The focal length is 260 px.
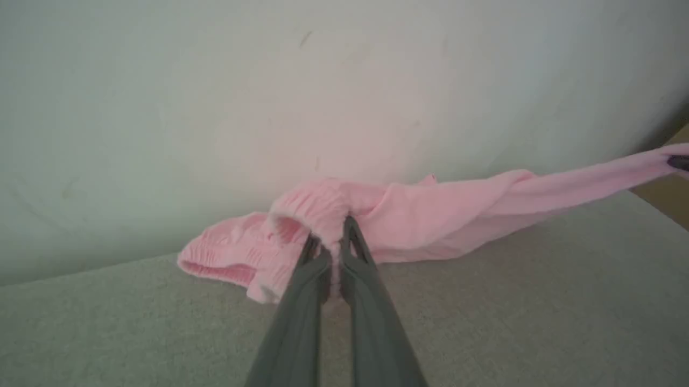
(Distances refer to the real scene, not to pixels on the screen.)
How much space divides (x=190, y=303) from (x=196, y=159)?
12.1 centimetres

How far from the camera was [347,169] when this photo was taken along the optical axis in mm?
311

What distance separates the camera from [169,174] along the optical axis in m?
0.239

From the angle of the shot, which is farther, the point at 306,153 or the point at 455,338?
the point at 306,153

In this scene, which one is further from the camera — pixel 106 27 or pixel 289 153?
pixel 289 153

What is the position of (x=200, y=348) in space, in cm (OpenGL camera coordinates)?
(-9.0, -10.2, -16.5)

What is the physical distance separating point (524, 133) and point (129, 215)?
0.498 m

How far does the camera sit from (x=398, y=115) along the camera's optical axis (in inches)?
10.98

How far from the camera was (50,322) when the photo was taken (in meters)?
0.162

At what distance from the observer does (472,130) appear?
0.333 m

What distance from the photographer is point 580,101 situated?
14.55 inches

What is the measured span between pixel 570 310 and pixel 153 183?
0.398m

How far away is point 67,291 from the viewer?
18.2 centimetres

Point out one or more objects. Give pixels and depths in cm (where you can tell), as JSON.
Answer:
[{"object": "garment", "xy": [430, 215]}, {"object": "pale wall", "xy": [345, 97], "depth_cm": 24.3}]

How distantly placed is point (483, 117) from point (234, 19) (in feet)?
0.946

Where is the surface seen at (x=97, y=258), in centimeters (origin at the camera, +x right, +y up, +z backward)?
(-26.4, -7.6, -27.7)

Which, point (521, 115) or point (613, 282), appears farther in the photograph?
point (521, 115)

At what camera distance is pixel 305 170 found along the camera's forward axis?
29.0 centimetres
